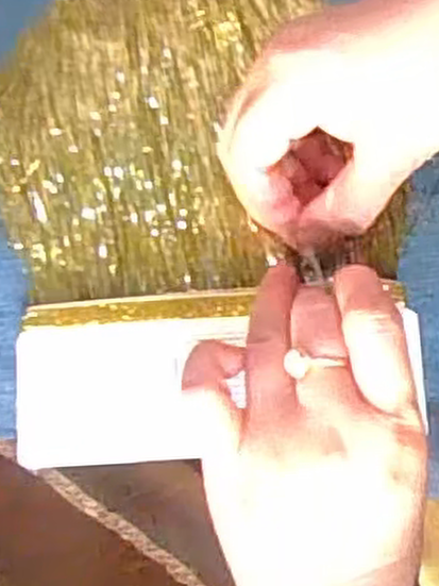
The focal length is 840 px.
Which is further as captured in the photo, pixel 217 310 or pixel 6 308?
pixel 6 308

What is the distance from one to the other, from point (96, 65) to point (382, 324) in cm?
19.4

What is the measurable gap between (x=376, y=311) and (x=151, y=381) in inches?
4.85

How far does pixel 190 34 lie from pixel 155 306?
0.13 m

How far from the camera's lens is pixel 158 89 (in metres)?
0.37

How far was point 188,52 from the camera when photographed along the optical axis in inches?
14.83

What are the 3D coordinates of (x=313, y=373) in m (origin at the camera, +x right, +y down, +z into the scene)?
(0.030, 0.026, 0.272)

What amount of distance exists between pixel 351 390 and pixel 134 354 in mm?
121

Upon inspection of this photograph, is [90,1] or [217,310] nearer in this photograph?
[217,310]

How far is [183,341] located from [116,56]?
132 mm

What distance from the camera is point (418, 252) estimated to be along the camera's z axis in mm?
358

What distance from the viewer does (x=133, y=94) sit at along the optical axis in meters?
0.37

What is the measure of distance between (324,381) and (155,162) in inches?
5.25

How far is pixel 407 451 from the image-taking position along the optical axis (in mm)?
268

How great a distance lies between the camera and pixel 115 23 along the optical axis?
0.39 metres

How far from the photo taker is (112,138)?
36.1 centimetres

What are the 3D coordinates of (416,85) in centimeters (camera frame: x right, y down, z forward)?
(7.1, -7.5, 29.7)

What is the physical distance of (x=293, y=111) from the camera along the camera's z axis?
30.2 cm

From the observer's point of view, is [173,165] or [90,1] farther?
[90,1]

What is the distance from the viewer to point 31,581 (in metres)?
0.92

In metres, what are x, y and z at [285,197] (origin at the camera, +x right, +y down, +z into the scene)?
(0.026, -0.037, 0.323)
